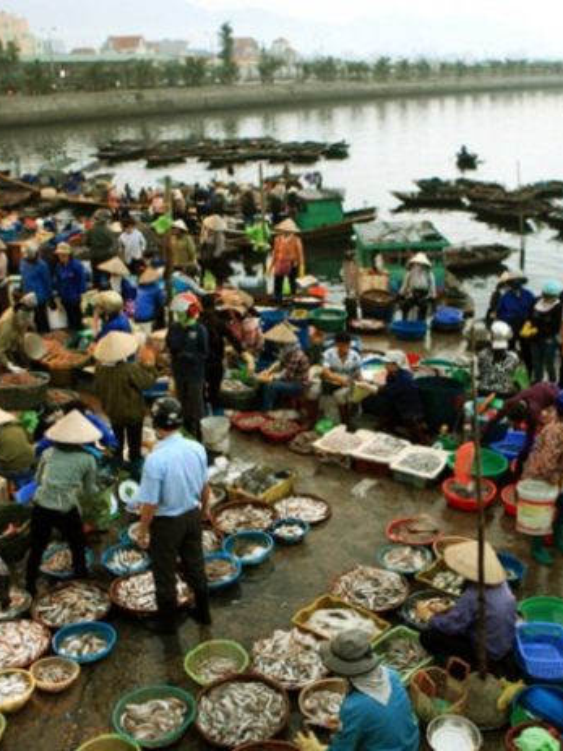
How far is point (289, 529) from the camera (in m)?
7.180
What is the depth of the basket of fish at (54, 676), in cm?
542.6
